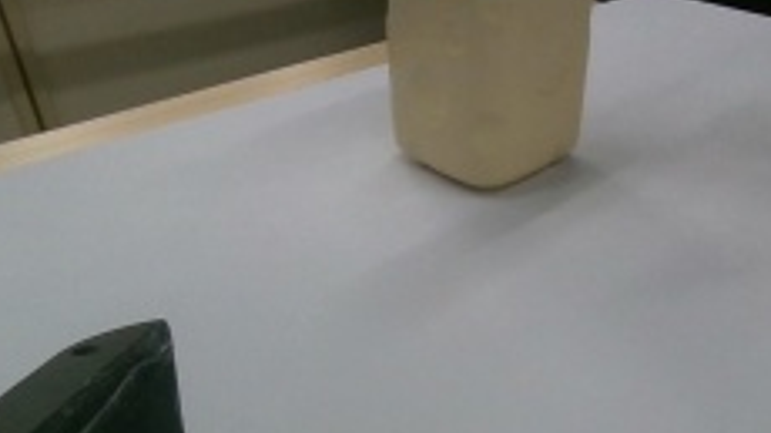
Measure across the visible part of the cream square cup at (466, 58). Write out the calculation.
Real size ≈ 9.7 cm
Opposite edges: (390, 58), (588, 58)
Size in the image = 588 - 390 = 198 px
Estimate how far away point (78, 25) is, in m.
1.39
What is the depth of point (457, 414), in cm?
24.3
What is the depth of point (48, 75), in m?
1.39
